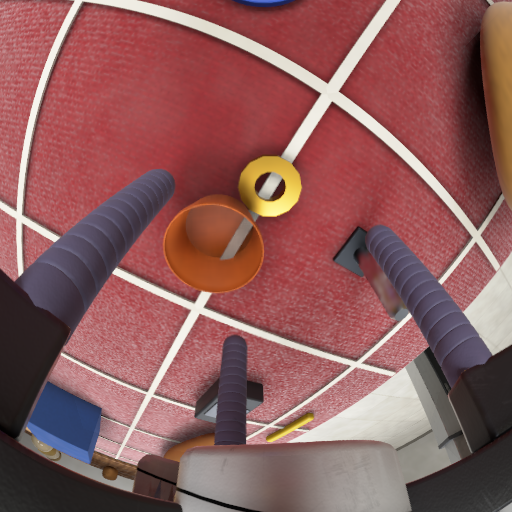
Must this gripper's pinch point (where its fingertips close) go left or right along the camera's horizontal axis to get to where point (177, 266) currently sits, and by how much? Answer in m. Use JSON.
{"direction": "left", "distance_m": 0.068}

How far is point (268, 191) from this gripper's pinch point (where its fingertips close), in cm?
9.1

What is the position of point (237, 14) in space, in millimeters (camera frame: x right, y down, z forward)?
(-15, -190, 137)

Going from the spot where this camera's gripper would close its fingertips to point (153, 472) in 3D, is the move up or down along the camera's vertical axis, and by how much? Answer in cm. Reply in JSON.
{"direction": "down", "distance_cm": 4.7}

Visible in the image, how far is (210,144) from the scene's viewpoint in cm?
19.4

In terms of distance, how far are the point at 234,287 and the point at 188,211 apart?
0.078 m

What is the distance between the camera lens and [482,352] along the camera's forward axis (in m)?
0.050

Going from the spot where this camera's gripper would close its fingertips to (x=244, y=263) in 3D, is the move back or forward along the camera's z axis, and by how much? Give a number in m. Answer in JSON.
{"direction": "forward", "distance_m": 0.085}

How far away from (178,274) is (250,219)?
0.077 metres

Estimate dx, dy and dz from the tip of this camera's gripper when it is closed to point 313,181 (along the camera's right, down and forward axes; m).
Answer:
(0.048, -0.068, 0.071)

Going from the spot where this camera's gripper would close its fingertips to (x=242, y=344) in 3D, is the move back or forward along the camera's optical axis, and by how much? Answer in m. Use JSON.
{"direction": "forward", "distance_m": 0.020}

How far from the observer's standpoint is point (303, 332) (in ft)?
1.002

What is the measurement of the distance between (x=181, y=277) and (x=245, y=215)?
3.02 inches

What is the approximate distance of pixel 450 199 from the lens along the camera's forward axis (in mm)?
212

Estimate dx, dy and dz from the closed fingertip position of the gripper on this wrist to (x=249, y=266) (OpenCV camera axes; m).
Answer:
(-0.008, 0.006, 0.076)

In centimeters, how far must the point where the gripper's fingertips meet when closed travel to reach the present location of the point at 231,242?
9.8

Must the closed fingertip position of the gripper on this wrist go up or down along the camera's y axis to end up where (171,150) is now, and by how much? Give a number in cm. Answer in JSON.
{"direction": "up", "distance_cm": 9.2}

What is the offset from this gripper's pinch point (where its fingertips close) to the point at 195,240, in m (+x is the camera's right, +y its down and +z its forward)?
(-0.059, -0.017, 0.095)

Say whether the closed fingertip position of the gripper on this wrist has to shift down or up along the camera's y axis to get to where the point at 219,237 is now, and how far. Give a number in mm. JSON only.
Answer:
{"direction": "up", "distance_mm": 20}

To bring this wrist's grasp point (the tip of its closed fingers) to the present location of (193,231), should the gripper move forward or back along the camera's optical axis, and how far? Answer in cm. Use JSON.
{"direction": "forward", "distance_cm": 9.0}
